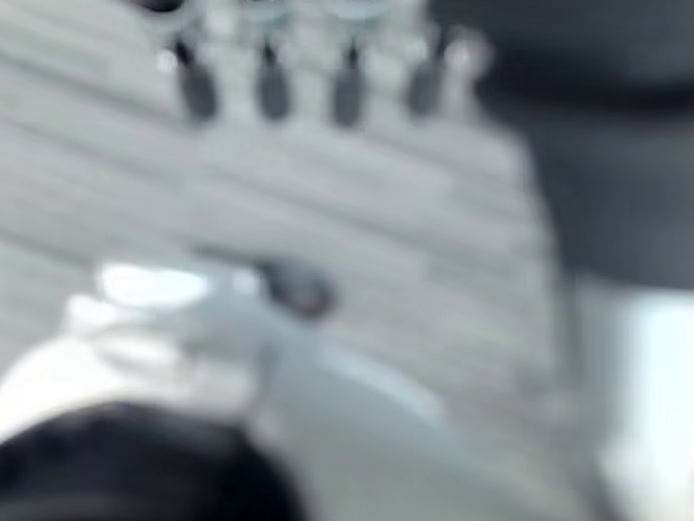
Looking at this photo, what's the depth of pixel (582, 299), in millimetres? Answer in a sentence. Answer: The camera sees pixel (582, 299) at a depth of 174 mm.
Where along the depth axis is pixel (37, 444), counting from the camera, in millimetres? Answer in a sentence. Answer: The camera is separated from pixel (37, 444) by 169 mm.
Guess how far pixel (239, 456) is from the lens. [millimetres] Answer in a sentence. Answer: The distance from the camera to pixel (239, 456) is 191 mm.
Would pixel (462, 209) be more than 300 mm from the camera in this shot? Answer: Yes.
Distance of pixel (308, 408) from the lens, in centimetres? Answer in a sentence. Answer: The distance between the lens and pixel (308, 408) is 23.6 cm.
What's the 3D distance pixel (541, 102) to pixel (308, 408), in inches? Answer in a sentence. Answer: The 3D distance between pixel (541, 102) and pixel (308, 408) comes to 6.8 in.
